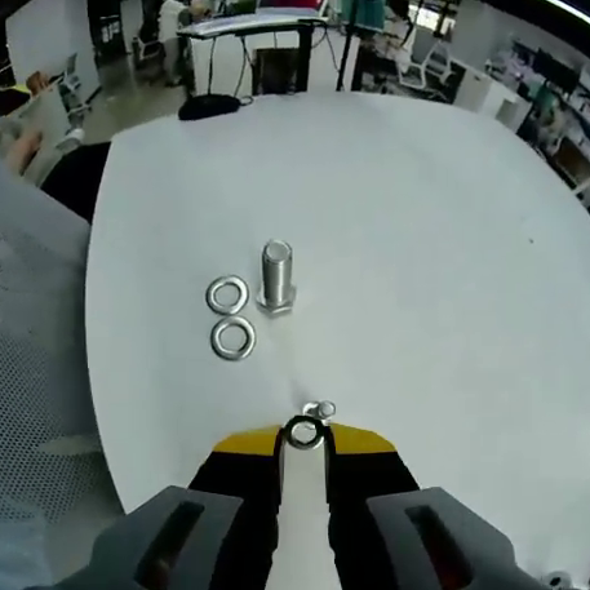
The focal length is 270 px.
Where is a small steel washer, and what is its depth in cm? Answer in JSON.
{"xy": [226, 280], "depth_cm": 22.9}
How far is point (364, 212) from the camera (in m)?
0.279
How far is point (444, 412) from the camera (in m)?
0.189
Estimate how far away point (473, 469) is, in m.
0.165
